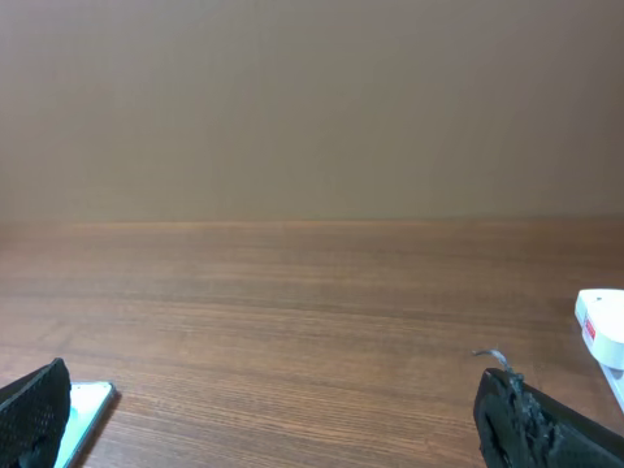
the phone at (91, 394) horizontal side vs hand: left
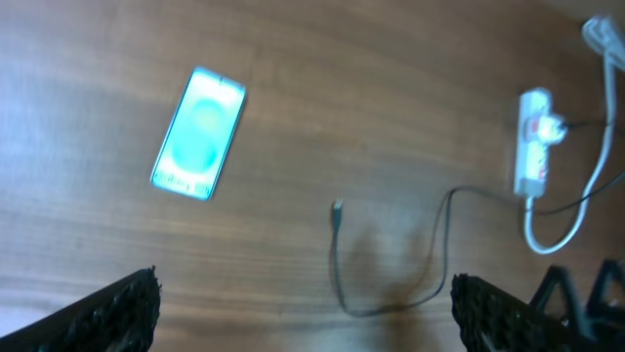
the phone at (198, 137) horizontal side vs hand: left
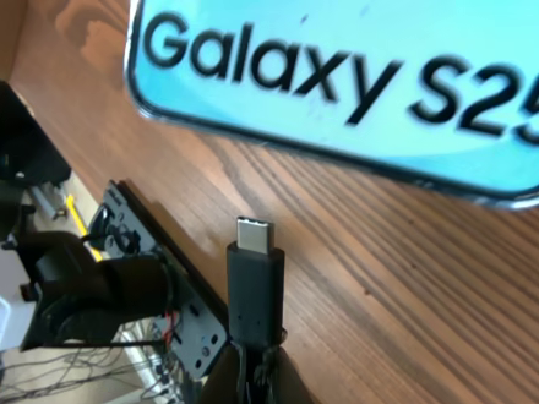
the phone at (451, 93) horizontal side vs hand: right
